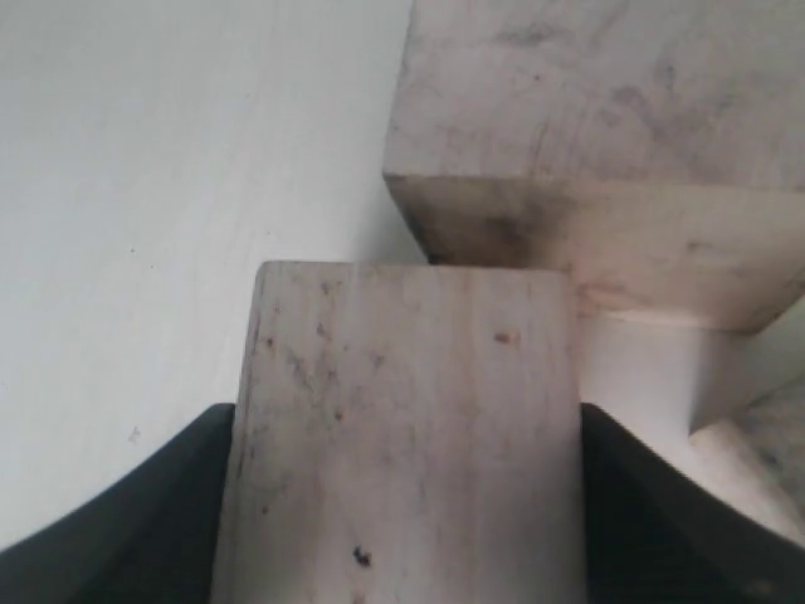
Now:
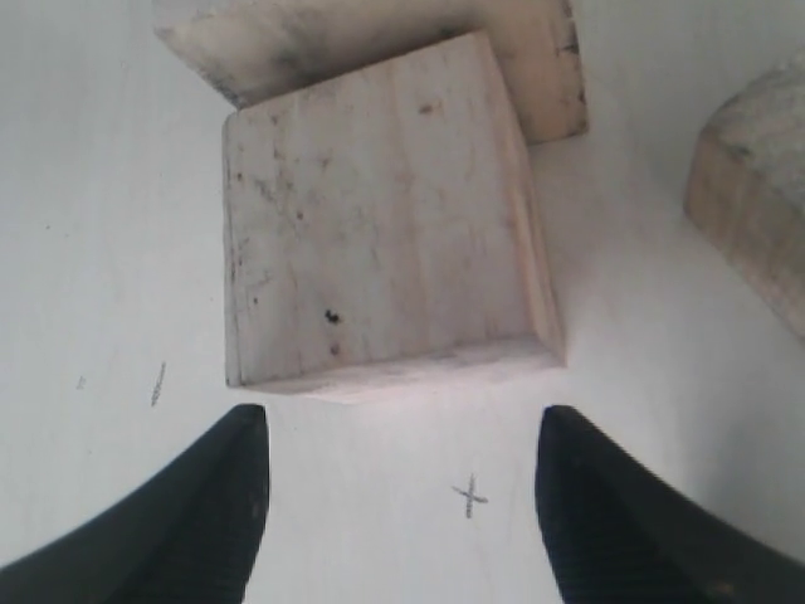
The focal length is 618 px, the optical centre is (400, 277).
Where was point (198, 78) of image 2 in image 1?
[325, 136]
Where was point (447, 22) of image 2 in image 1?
[700, 240]
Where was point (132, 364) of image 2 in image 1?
hidden
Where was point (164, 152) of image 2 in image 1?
[271, 205]
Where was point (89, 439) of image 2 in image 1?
hidden
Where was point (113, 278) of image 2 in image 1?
[187, 326]
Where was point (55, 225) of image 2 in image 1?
[134, 248]
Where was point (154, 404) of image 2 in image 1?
hidden
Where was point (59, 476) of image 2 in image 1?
hidden
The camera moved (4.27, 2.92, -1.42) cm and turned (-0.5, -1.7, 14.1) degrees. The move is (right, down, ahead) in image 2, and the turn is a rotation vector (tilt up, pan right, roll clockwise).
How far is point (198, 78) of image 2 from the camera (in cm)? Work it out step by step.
In image 1: (325, 136)
Lens distortion: small
Corrected for the turn = (325, 136) rotated by (0.5, 1.7, -14.1) degrees = (311, 151)
Shift in x = 311 - 198 = 113 px
Pixels from centre = 311 - 400 = -89 px
Depth = (focal length · move right - pixels from centre · move ahead) / shift = (618 · 4.27 - (-89) · (-1.42)) / 113 = (2638.86 - 126.38) / 113 = 2512.48 / 113 = 22.2 cm
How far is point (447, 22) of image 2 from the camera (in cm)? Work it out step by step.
In image 1: (700, 240)
Lens distortion: small
Corrected for the turn = (700, 240) rotated by (0.5, 1.7, -14.1) degrees = (704, 159)
Shift in x = 704 - 447 = 257 px
Pixels from centre = 704 - 400 = 304 px
Depth = (focal length · move right - pixels from centre · move ahead) / shift = (618 · 4.27 - 304 · (-1.42)) / 257 = (2638.86 - (-431.68)) / 257 = 3070.54 / 257 = 11.9 cm
